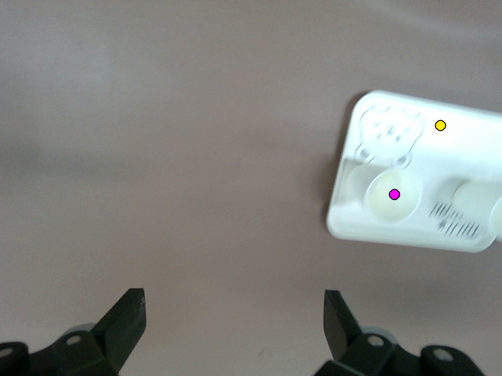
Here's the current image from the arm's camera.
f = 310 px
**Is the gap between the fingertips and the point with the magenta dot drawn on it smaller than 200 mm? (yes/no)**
No.

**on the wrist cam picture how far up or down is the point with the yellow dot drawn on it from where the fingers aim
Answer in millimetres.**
Up by 136 mm.

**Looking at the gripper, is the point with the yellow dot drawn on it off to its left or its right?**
Right.

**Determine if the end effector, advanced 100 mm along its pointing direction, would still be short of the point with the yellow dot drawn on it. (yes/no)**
Yes.

